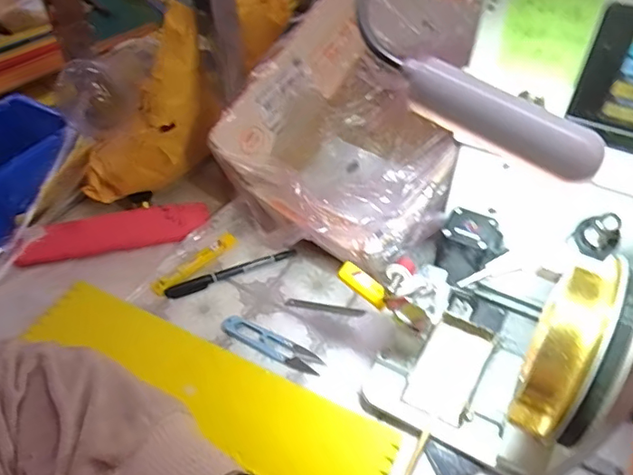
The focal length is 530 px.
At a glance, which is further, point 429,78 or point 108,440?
point 108,440

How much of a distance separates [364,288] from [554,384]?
14.9cm

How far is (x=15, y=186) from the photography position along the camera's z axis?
585 mm

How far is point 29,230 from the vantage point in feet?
1.888

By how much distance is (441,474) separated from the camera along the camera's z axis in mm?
407

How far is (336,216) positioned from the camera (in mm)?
504

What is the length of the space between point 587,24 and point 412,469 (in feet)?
1.077

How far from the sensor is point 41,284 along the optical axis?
550mm

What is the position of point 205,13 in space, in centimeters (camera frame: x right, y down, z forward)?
(-9.4, -19.1, 45.2)

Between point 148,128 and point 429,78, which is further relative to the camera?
point 148,128

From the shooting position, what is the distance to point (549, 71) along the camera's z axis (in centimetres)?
32.8

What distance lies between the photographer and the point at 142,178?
582 millimetres

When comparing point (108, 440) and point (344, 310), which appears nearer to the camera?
point (108, 440)

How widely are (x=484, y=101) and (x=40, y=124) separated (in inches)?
22.98

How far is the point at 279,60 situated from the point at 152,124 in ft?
0.469

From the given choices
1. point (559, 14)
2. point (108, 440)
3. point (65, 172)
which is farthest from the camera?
point (65, 172)

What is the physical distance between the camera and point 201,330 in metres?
0.505

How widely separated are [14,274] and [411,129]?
44.6 cm

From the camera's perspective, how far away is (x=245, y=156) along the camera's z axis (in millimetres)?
540

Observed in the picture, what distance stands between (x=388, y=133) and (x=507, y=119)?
367mm

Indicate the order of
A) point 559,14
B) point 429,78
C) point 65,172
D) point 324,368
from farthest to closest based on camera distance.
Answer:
point 65,172
point 324,368
point 559,14
point 429,78

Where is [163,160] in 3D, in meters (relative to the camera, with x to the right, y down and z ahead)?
(-0.164, -0.082, 0.568)

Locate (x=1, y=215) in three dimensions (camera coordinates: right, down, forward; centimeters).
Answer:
(-34.8, -2.4, 58.7)
